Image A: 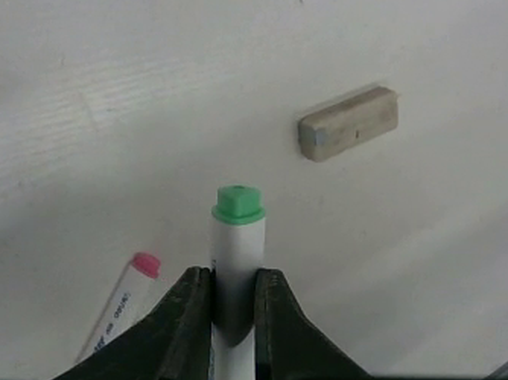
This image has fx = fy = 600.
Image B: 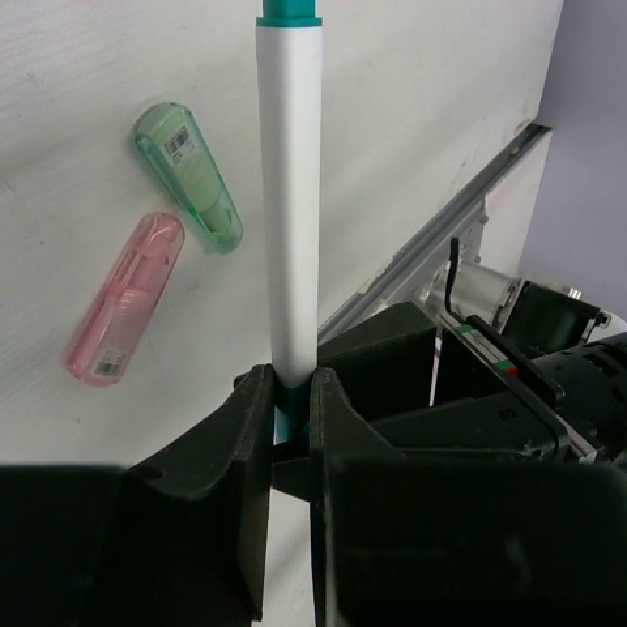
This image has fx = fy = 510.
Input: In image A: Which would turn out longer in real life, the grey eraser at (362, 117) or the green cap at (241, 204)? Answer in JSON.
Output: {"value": "grey eraser"}
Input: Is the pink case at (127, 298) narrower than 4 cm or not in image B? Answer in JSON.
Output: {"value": true}
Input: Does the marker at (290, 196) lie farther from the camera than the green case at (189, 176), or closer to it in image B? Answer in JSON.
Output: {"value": "closer"}
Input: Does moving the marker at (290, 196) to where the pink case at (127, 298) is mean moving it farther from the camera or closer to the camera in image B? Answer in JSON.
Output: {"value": "farther"}
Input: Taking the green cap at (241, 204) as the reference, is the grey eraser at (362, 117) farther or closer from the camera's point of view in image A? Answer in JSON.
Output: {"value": "farther"}
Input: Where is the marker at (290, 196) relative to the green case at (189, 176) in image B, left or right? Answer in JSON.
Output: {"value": "right"}
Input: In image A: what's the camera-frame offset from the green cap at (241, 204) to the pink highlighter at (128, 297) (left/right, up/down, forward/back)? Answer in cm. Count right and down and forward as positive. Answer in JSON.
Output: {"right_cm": -5.2, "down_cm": 3.9, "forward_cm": 12.3}
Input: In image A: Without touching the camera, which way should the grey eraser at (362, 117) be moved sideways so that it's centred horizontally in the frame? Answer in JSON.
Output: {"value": "left"}
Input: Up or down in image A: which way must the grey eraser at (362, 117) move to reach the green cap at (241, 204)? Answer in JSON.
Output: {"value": "down"}
